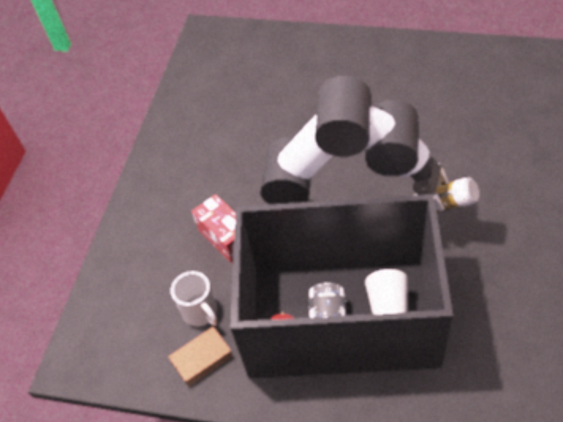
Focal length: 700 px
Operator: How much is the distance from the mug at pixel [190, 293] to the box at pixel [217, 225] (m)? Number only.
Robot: 0.16
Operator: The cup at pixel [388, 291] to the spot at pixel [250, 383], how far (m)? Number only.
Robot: 0.33
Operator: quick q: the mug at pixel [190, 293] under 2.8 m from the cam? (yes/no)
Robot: Yes.
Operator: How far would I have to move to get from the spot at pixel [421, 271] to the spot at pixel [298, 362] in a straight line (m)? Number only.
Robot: 0.35
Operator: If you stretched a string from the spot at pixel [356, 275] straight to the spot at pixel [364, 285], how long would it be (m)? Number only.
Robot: 0.03
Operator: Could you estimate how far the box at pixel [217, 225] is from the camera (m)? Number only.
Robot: 1.52
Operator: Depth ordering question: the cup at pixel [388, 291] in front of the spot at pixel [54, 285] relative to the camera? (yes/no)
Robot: Yes.
